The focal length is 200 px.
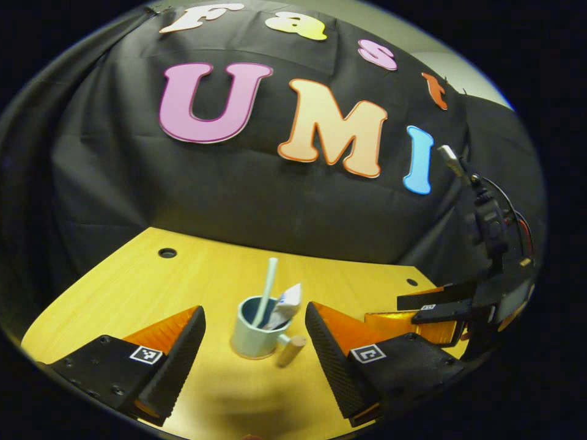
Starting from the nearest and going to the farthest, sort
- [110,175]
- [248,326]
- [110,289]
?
[248,326], [110,289], [110,175]

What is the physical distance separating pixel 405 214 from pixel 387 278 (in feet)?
0.929

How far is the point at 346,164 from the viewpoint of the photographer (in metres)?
0.564

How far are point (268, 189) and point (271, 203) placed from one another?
0.050 m

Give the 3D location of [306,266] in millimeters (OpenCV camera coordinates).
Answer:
(43, 165, 597)

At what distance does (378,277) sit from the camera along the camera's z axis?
0.636m

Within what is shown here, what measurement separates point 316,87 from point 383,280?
73.5cm

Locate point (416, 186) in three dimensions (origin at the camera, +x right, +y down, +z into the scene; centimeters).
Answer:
(48.7, -14.7, 64.4)

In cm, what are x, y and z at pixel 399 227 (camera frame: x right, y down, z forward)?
(42.8, 3.1, 70.3)

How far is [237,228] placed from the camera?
594mm

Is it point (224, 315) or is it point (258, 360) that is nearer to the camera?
point (258, 360)

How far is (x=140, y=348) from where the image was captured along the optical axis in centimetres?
5.2

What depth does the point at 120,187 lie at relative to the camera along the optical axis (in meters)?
0.425

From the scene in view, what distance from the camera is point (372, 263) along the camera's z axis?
29.96 inches

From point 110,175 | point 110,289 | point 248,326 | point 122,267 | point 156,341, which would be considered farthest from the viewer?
point 110,175

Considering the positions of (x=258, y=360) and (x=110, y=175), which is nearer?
(x=258, y=360)

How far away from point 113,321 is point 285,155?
596 mm

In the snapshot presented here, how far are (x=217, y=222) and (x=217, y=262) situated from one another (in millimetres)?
155

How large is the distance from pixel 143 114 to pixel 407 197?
3.061 ft

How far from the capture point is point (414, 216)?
0.701 metres

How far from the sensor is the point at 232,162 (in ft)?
1.629

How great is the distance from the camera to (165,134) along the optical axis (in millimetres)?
408

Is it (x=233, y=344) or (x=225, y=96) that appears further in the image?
(x=225, y=96)
